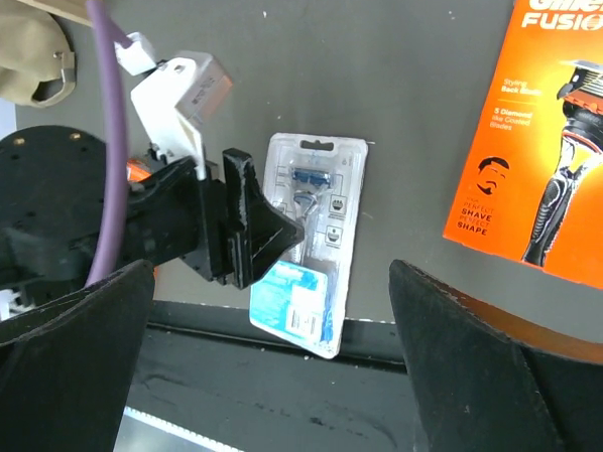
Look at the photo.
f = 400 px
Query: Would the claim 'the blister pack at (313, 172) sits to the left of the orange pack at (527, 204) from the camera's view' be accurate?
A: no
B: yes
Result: B: yes
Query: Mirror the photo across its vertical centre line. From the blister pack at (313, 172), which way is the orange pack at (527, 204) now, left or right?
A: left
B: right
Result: A: left
